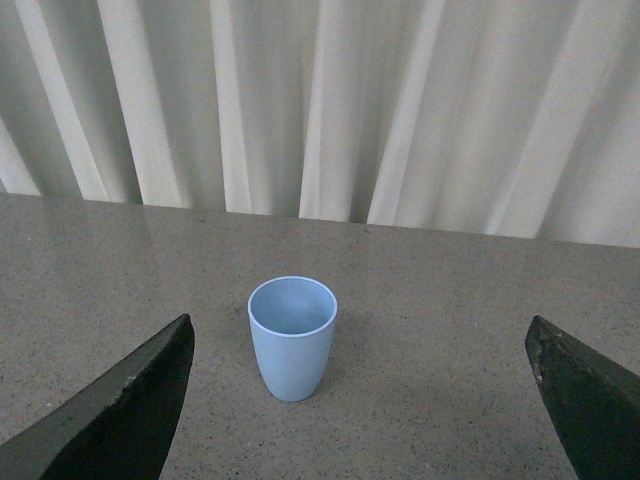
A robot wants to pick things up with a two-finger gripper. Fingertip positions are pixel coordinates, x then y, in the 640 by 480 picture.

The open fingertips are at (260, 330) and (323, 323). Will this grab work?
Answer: No

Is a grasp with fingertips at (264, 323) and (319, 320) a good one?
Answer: No

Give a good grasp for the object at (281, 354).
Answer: [[242, 329], [342, 327]]

